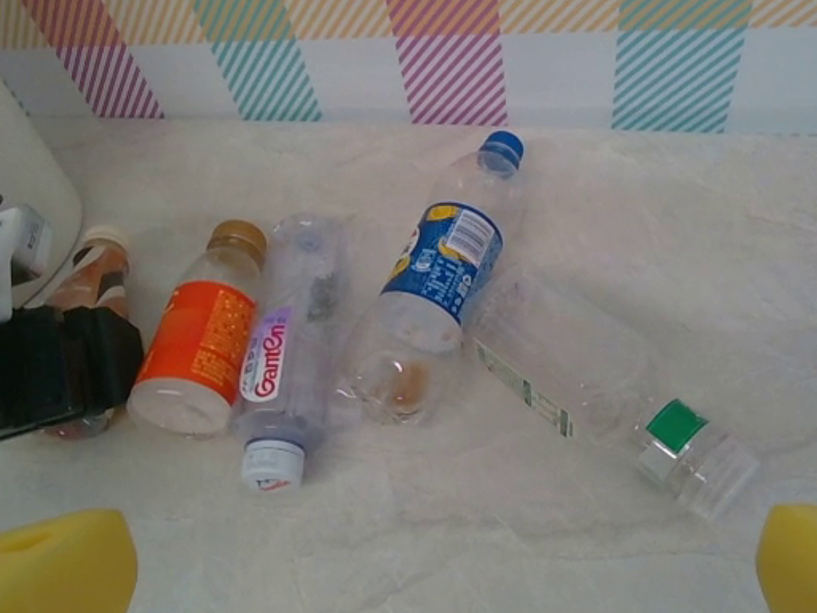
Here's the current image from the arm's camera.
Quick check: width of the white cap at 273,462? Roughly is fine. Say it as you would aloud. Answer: three centimetres
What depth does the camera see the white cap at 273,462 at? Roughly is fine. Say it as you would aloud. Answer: thirty-three centimetres
